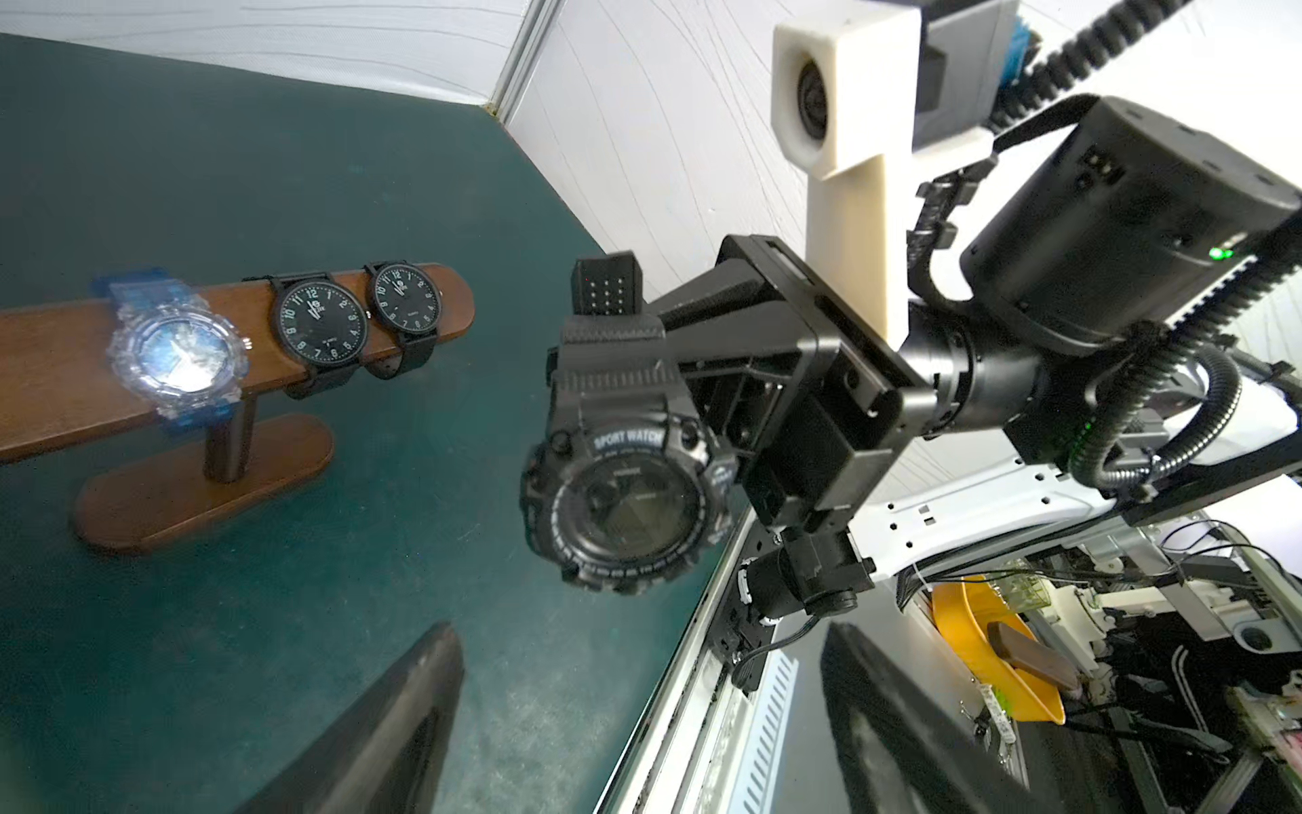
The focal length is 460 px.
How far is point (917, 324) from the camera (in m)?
0.168
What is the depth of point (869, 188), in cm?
12.9
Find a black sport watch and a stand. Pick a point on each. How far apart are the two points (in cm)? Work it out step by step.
Black sport watch: pixel (630, 473), depth ≈ 10.3 cm
Stand: pixel (196, 479), depth ≈ 26.9 cm
Gap in the image plane ≈ 26.3 cm
Depth gap = 26.9 − 10.3 = 16.6 cm
Total distance = √(gap in the image plane² + depth gap²) = √(26.3² + 16.6²) = 31.1 cm
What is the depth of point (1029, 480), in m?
0.432
